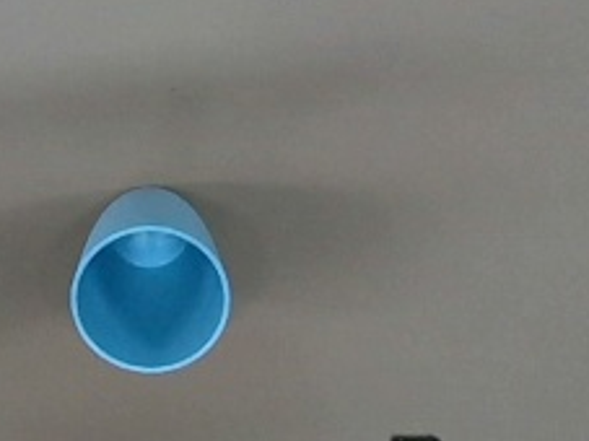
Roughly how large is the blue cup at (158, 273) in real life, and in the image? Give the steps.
Physical size ≈ 9.4 cm
Opposite edges: (127, 369), (183, 202)
Size in the image = √((183 - 127)² + (369 - 202)²) = 176 px
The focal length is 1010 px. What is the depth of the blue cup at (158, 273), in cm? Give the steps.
Distance = focal length × physical size / size in the image = 1010 × 9.4 / 176 = 53.9 cm
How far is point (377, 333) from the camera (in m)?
0.61
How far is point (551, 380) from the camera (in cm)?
61.8
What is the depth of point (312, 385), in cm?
61.6
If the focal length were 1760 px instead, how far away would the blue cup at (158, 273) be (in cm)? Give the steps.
Distance = focal length × physical size / size in the image = 1760 × 9.4 / 176 = 94.0 cm
